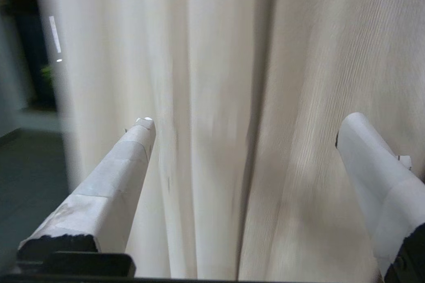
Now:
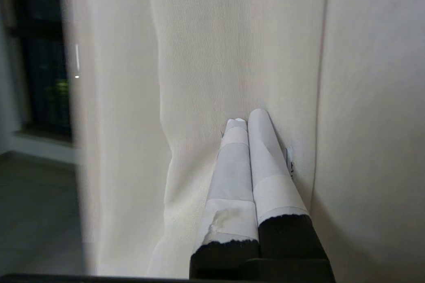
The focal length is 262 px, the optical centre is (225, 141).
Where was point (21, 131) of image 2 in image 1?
[27, 108]
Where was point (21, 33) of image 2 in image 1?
[15, 11]
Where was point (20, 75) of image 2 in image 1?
[19, 54]
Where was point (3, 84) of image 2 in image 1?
[4, 63]
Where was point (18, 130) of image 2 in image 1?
[25, 107]
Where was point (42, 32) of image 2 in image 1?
[35, 9]
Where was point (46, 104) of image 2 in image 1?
[47, 81]
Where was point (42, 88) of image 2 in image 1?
[41, 65]
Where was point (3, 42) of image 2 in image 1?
out of view
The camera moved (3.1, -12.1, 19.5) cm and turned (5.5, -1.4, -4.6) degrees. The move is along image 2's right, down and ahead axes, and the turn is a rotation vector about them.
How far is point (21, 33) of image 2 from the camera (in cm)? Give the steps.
Match in image 1: (15, 11)
Lens distortion: small
Corrected for the turn = (15, 11) rotated by (-5.5, 1.4, 4.6) degrees = (43, 28)
Parallax in x = 43 − 21 = 22 px
Pixels from centre = 43 − 225 = -182 px
Depth = (focal length × move right − pixels from centre × move ahead) / parallax = (262 × 3.1 − (-182) × 19.5) / 22 = (812.2 − (-3549)) / 22 = 4361.2 / 22 = 198.2 cm
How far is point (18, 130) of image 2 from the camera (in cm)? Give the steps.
Match in image 1: (25, 107)
Lens distortion: small
Corrected for the turn = (25, 107) rotated by (-5.5, 1.4, 4.6) degrees = (39, 118)
Parallax in x = 39 − 18 = 21 px
Pixels from centre = 39 − 225 = -186 px
Depth = (focal length × move right − pixels from centre × move ahead) / parallax = (262 × 3.1 − (-186) × 19.5) / 21 = (812.2 − (-3627)) / 21 = 4439.2 / 21 = 211.4 cm
